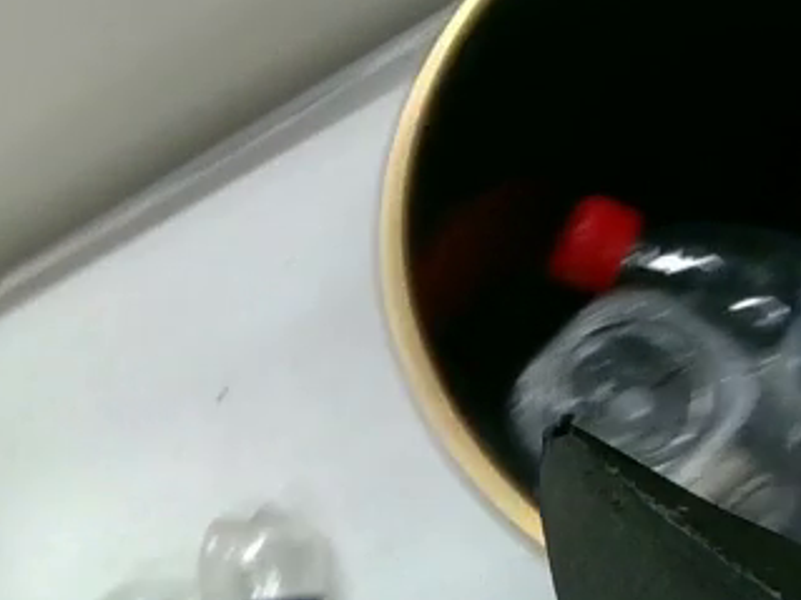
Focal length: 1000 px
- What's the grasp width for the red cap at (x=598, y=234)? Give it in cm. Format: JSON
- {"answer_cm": 2.2}
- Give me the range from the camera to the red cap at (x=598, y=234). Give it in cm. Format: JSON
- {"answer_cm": 32.6}
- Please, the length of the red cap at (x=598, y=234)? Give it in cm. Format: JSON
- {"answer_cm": 3.1}
